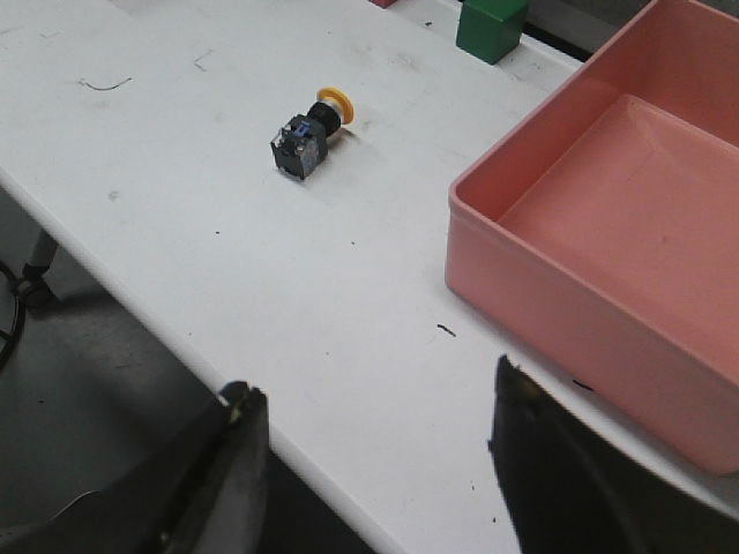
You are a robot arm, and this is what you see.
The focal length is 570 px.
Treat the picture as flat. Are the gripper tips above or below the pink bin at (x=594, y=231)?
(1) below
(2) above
1
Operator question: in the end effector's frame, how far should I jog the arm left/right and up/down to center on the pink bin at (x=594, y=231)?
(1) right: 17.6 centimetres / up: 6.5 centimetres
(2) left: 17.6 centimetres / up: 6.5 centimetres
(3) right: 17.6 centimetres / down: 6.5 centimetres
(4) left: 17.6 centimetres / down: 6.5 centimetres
3
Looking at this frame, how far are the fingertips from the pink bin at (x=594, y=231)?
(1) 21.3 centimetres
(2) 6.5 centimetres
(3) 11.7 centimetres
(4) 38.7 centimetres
4
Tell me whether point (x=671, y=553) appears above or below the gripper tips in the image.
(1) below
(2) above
1
